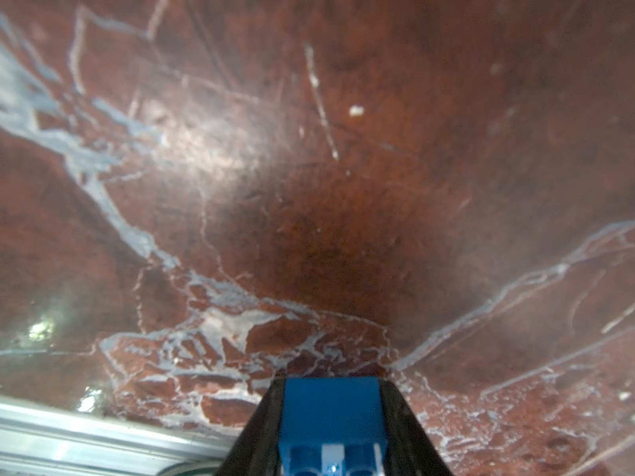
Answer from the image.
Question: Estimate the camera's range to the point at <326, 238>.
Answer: The range from the camera to the point at <326, 238> is 6.5 cm.

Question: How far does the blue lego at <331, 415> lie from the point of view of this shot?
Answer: In camera coordinates, the blue lego at <331, 415> has a depth of 8.2 cm.

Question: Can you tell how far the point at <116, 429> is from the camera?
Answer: Looking through the camera, the point at <116, 429> is about 11.0 cm away.

